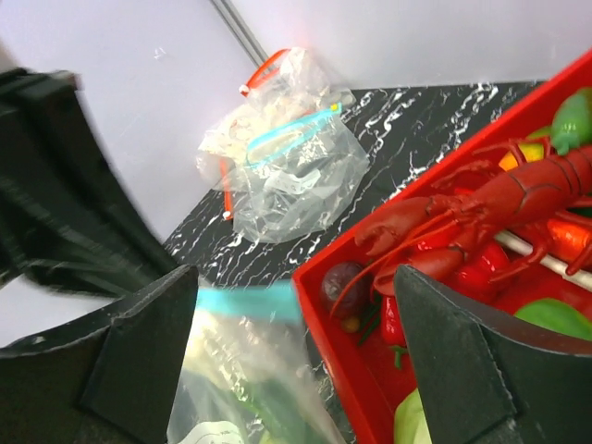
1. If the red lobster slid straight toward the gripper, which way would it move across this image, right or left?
Left.
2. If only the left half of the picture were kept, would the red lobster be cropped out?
Yes.
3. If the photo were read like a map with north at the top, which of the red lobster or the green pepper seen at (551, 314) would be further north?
The red lobster.
